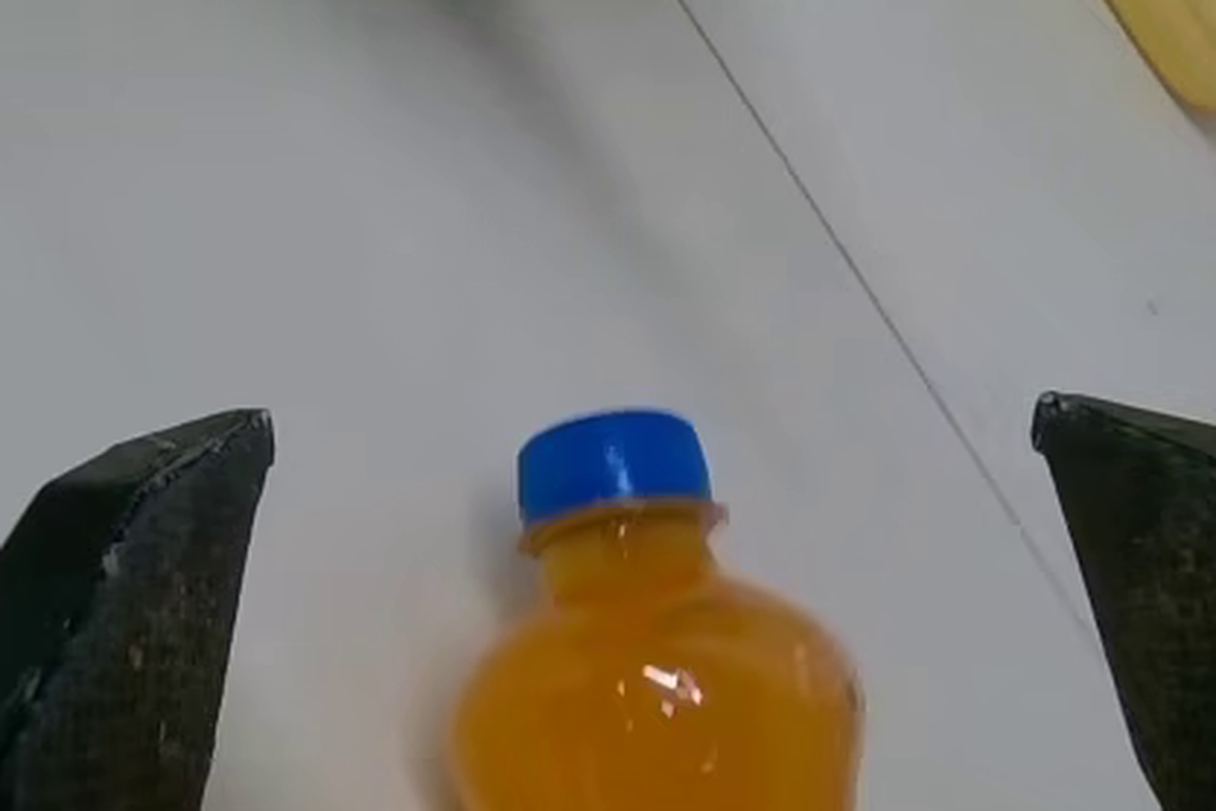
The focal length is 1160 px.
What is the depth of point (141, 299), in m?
0.168
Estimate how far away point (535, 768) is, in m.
0.142
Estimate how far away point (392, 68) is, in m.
0.226
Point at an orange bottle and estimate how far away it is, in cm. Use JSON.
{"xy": [669, 762], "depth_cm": 13.7}
